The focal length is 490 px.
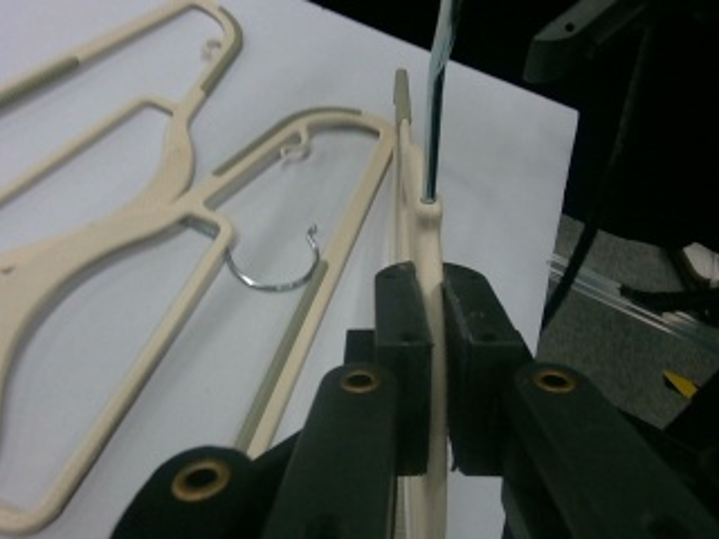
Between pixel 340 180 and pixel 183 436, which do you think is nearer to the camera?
pixel 183 436

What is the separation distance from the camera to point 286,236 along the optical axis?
26.7 centimetres

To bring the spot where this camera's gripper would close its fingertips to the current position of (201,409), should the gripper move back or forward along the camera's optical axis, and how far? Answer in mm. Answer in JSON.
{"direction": "forward", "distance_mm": 89}

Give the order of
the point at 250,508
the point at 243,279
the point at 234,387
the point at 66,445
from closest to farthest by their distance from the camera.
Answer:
the point at 250,508, the point at 66,445, the point at 234,387, the point at 243,279

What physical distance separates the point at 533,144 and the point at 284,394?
11.16 inches

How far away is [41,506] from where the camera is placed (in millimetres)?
169

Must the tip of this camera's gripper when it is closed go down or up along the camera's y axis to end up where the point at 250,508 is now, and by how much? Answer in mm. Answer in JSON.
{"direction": "down", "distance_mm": 21}

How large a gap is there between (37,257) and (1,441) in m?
0.082

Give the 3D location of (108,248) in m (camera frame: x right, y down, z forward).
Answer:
(-0.117, -0.010, 0.234)

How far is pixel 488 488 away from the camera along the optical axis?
0.208m

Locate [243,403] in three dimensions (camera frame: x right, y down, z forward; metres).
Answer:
(-0.048, 0.056, 0.206)

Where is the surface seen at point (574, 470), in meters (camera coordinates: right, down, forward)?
(0.023, 0.022, 0.051)

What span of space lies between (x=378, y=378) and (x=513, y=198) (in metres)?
0.290

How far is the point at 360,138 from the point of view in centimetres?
33.4

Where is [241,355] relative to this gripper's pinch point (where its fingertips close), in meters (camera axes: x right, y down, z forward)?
(-0.068, 0.032, 0.107)

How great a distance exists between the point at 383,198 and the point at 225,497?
0.262m

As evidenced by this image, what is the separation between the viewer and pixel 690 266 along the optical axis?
3.559 ft

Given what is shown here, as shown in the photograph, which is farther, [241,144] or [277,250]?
[241,144]

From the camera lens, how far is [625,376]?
1015mm

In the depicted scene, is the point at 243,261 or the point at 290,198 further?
the point at 290,198

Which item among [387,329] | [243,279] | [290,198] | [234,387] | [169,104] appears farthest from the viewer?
[169,104]

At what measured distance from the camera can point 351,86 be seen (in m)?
0.370

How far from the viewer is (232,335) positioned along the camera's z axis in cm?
22.4

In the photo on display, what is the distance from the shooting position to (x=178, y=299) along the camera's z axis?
228 millimetres

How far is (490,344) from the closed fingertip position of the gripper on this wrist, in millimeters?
38

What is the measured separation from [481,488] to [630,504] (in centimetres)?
17.8

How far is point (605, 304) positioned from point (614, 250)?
0.552 ft
